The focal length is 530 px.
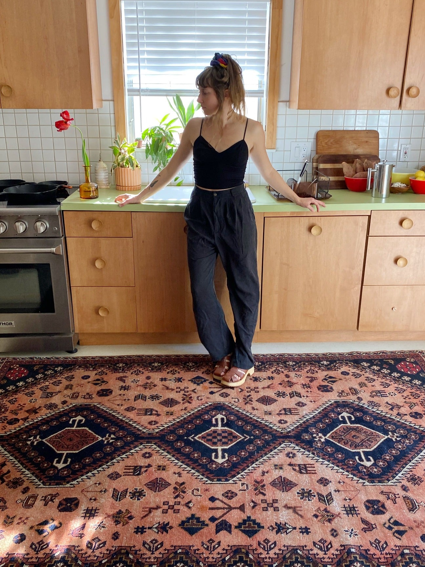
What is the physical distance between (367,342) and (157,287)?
4.33ft

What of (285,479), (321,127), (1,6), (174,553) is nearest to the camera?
(174,553)

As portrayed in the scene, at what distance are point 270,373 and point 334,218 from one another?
3.01 feet

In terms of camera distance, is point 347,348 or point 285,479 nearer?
point 285,479

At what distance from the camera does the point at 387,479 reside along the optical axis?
83.6 inches

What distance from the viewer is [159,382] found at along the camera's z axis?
2797 mm

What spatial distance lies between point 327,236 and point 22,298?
174 cm

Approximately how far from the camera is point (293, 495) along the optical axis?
203 cm

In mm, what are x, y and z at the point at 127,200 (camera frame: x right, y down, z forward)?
(-455, -447, 2849)

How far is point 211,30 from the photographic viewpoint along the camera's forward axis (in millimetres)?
3127

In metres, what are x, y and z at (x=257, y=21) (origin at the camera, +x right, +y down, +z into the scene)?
(0.26, -1.54, 3.12)

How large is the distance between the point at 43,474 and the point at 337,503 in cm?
117

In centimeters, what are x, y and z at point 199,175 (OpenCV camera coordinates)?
(-6, -52, 254)

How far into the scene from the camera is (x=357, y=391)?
8.93 feet

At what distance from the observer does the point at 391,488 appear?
2078 mm

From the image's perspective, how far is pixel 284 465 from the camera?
2.19 meters

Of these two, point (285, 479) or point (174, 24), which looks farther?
point (174, 24)

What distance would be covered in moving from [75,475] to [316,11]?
8.40 ft

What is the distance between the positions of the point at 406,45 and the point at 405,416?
1951 millimetres

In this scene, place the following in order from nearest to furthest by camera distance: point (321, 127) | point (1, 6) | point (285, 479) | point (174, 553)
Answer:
point (174, 553) → point (285, 479) → point (1, 6) → point (321, 127)

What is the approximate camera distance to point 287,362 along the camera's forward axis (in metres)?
3.00

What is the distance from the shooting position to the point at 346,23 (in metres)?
2.82
